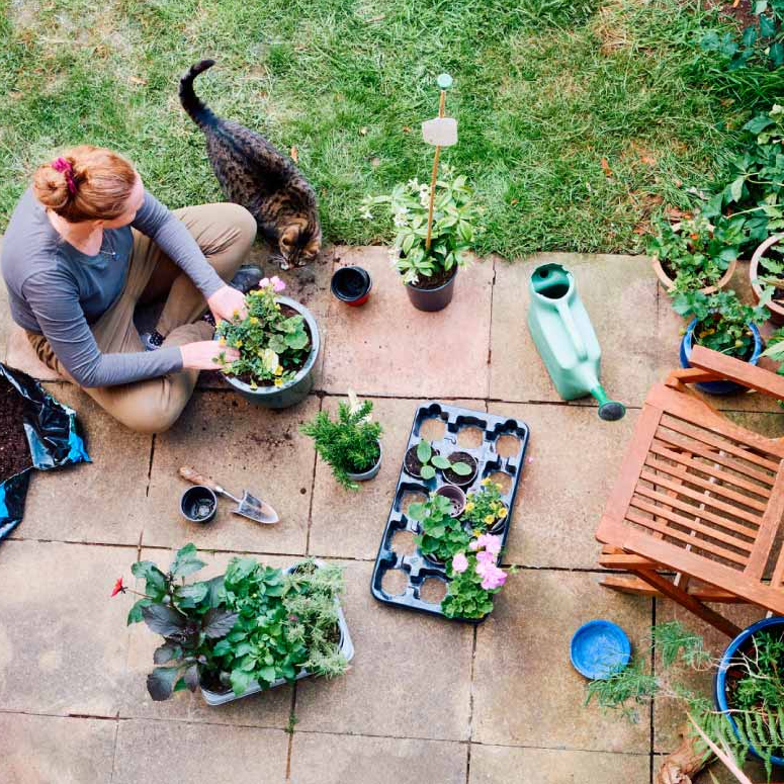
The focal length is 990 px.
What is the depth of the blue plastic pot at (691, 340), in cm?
368.6
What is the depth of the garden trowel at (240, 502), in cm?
366.4
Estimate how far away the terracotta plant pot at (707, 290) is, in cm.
381.1
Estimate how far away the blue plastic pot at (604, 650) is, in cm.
345.7
